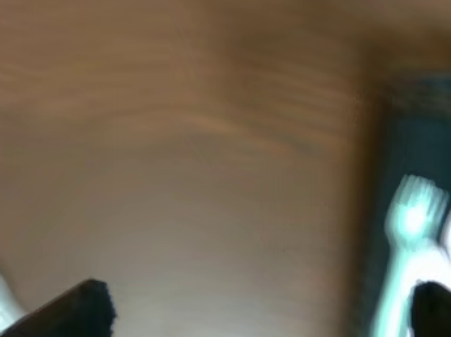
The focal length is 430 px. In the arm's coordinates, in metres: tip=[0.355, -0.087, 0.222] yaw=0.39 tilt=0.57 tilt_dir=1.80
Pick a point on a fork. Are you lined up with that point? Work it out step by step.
Fork: at (420, 199)
Spot straight below the gripper: (223, 230)
Offset right in the picture: about 0.155 m
Offset up in the picture: about 0.026 m
Picture right, in the arm's axes = (cos(yaw), sin(yaw)) = (cos(0.39), sin(0.39)) = (0.925, 0.380)
Picture up, in the arm's axes = (-sin(yaw), cos(yaw)) = (-0.380, 0.925)
Move = offset right * picture right + offset up * picture up = 0.155 * (0.925, 0.380) + 0.026 * (-0.380, 0.925) = (0.133, 0.083) m
Goal = tip + move = (0.355, -0.087) + (0.133, 0.083) = (0.488, -0.004) m
Distance to move = sqrt(0.133^2 + 0.083^2) = 0.157 m
Lined up (within 0.02 m)? 0.157 >= 0.02, so no
